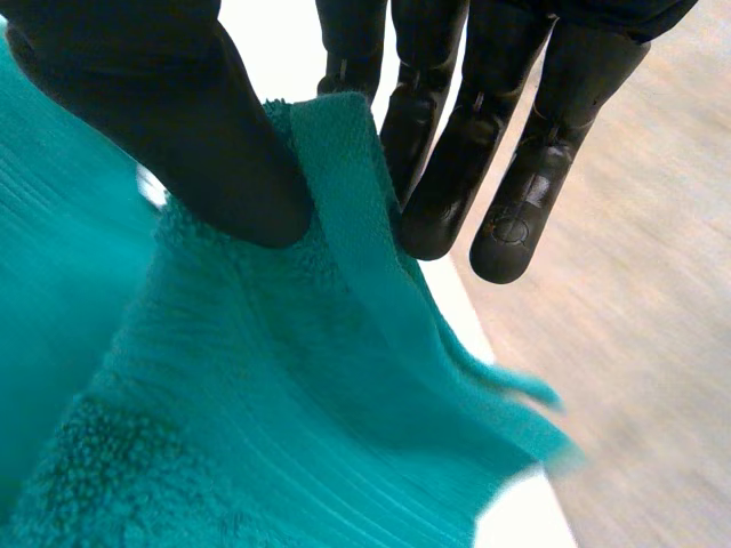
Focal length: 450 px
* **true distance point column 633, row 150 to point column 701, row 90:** 105 millimetres.
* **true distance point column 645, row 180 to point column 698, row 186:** 59 millimetres.
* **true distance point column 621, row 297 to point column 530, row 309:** 115 millimetres.
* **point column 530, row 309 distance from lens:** 630 millimetres.
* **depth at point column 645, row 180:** 592 millimetres.
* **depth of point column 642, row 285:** 551 millimetres.
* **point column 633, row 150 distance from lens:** 619 millimetres.
